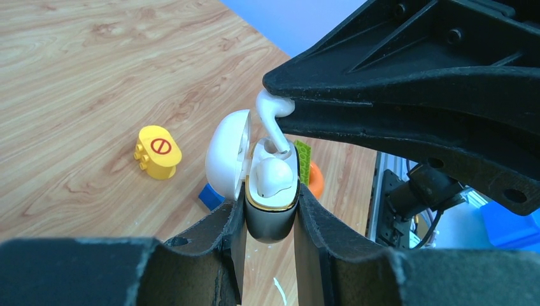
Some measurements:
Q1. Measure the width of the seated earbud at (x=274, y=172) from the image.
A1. Maybe 14 mm.

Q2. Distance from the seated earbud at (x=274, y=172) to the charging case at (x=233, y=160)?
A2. I'd say 17 mm.

